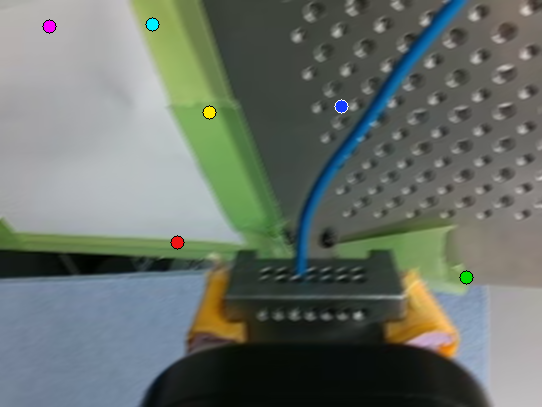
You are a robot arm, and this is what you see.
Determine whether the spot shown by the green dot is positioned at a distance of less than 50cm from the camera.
yes
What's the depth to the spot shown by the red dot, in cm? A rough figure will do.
around 42cm
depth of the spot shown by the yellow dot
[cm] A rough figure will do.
around 30cm
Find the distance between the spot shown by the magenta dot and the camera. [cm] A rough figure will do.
around 30cm
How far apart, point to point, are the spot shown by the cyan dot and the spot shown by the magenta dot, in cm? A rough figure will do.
around 7cm
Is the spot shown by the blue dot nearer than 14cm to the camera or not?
no
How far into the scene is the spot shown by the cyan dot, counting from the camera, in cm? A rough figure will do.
around 27cm
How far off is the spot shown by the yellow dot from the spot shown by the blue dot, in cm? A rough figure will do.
around 8cm
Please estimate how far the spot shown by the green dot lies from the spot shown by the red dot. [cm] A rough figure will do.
around 23cm
